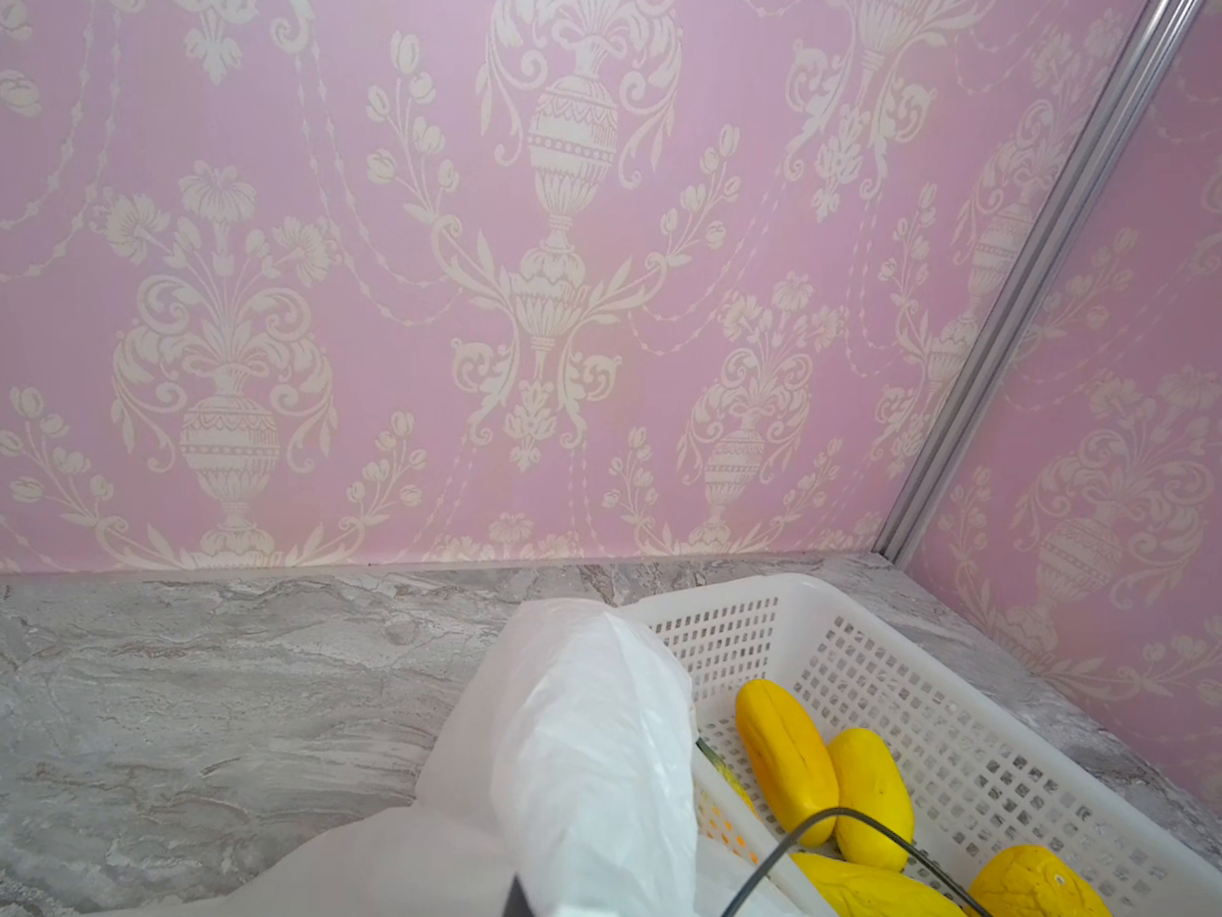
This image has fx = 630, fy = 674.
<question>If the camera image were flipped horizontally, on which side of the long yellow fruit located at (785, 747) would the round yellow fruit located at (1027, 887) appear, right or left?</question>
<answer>Left.</answer>
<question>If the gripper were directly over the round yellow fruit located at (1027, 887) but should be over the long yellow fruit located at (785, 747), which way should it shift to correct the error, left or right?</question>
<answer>Left.</answer>
